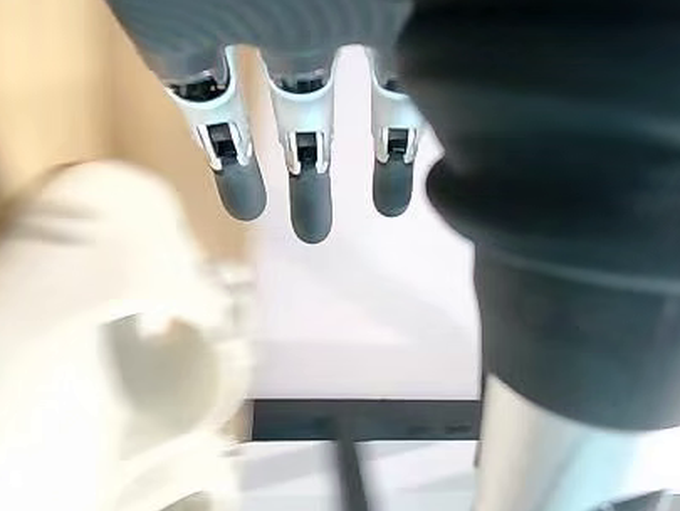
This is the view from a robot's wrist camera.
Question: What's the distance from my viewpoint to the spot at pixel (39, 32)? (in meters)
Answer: From the lens, the spot at pixel (39, 32) is about 0.186 m away.

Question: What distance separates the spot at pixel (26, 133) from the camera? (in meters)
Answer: The spot at pixel (26, 133) appears at a camera distance of 0.180 m.

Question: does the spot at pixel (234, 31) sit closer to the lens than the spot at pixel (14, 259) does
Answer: Yes

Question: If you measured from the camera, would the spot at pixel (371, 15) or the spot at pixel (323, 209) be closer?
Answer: Between the spot at pixel (323, 209) and the spot at pixel (371, 15), the nearer to the camera turns out to be the spot at pixel (371, 15).

